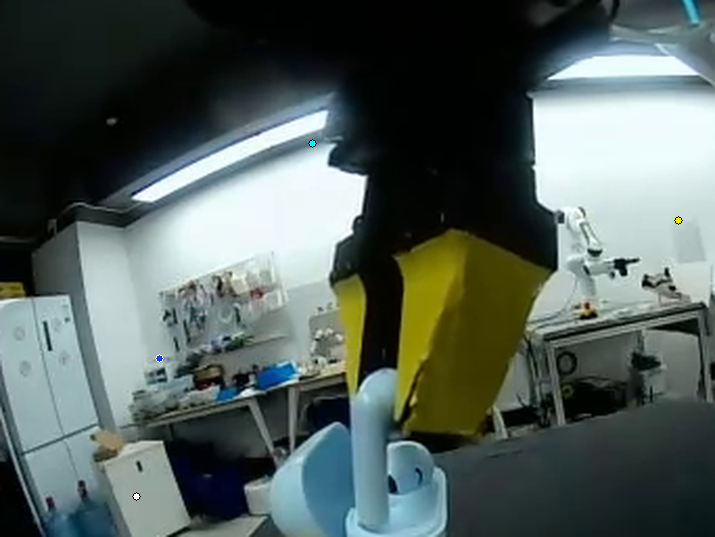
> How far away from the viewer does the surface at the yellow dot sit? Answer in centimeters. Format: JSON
{"estimate_cm": 255}
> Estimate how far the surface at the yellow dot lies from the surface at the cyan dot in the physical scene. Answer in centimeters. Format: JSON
{"estimate_cm": 280}
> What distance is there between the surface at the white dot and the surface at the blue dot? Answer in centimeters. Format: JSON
{"estimate_cm": 154}
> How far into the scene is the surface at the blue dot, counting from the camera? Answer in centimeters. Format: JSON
{"estimate_cm": 356}
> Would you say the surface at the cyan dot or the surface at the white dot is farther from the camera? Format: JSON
{"estimate": "surface at the cyan dot"}
